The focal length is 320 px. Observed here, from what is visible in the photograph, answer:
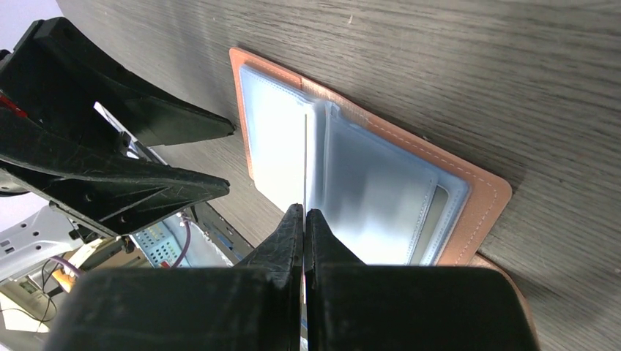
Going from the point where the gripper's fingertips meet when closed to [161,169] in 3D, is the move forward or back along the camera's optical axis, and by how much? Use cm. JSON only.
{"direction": "forward", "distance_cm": 4.2}

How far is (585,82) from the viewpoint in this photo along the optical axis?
0.258 feet

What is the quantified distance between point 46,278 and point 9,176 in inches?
30.71

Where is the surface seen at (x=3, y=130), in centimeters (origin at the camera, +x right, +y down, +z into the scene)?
(-13.9, -2.1, 14.1)

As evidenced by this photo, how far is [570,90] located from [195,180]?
186mm

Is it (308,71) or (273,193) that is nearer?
(308,71)

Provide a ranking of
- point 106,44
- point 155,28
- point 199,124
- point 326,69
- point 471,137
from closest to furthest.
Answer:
point 471,137 → point 326,69 → point 199,124 → point 155,28 → point 106,44

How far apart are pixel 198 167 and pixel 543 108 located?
351 mm

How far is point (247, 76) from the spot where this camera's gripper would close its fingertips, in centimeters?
8.6

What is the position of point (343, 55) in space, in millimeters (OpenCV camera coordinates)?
(13, -50, 131)

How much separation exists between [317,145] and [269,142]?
0.049 meters

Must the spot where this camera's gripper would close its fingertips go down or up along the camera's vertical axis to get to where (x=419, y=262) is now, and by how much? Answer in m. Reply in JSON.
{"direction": "down", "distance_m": 0.023}

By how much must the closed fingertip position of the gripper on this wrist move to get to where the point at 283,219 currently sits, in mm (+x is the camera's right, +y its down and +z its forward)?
(-8, 0, -28)

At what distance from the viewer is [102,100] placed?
21.1cm

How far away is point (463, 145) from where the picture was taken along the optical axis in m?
0.111

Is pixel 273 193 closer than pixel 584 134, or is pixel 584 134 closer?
pixel 584 134

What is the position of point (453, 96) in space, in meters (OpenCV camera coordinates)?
(0.047, -0.027, 0.105)

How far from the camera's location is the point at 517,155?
0.326 ft

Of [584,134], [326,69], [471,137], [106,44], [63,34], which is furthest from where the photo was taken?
[106,44]

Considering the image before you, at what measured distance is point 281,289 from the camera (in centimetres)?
4.3

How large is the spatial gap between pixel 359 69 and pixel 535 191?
77 mm

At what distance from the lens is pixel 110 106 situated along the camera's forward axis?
0.705 feet

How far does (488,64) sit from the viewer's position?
0.092 m

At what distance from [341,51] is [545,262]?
0.359ft

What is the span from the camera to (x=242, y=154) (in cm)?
26.0

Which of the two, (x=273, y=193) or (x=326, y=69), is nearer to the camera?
(x=326, y=69)

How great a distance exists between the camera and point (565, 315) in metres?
0.115
